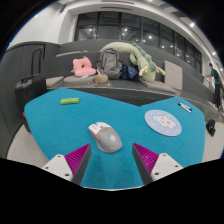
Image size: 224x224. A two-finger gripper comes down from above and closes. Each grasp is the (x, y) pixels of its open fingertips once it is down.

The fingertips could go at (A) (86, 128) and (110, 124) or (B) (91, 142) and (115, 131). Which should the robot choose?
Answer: B

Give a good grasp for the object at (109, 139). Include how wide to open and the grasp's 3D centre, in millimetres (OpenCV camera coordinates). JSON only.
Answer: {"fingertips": [[98, 150], [121, 137]], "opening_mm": 85, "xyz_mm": [-4, 91, 240]}

